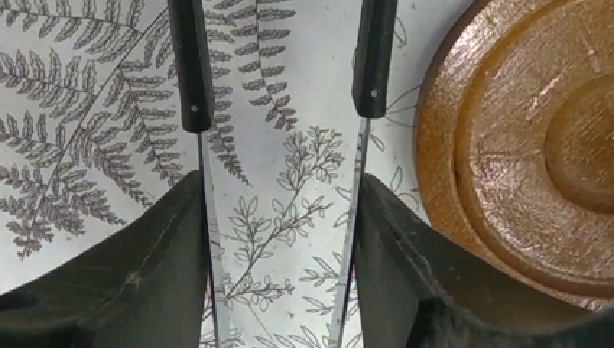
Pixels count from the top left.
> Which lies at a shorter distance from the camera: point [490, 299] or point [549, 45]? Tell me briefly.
I'd say point [490, 299].
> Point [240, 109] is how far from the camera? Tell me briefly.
About 0.181 meters.
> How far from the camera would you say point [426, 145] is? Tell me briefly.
I'd estimate 0.171 meters.
